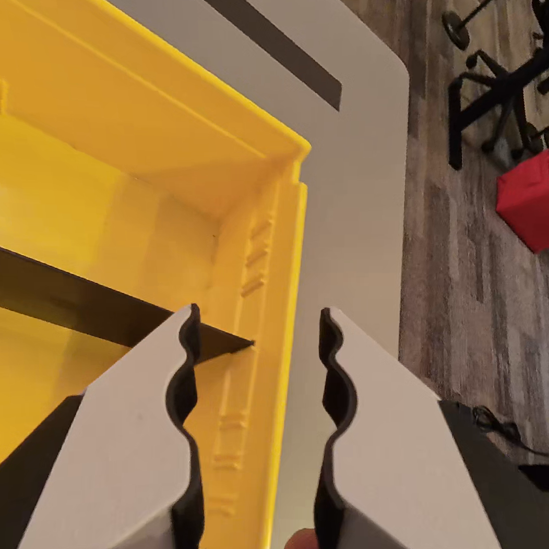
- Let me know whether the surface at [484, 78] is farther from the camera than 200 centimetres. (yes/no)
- yes
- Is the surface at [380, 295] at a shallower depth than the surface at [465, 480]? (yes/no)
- no
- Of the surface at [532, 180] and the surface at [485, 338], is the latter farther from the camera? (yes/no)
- no
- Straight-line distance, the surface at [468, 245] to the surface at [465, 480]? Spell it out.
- two hundred twenty-four centimetres
